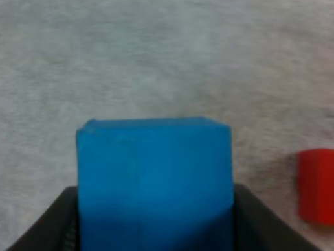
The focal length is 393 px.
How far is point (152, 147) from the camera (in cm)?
11.0
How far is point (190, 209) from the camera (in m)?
0.109
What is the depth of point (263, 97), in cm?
25.5
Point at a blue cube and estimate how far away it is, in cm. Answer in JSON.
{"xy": [154, 180], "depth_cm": 10.9}
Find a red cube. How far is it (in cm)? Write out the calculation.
Location: (316, 186)
Endpoints: (315, 148), (315, 223)
Size in the image = 223 - 148 = 75 px
Actual size ≈ 4.2 cm
Distance = focal length × actual size / size in the image = 393 × 4.2 / 75 = 22.0 cm
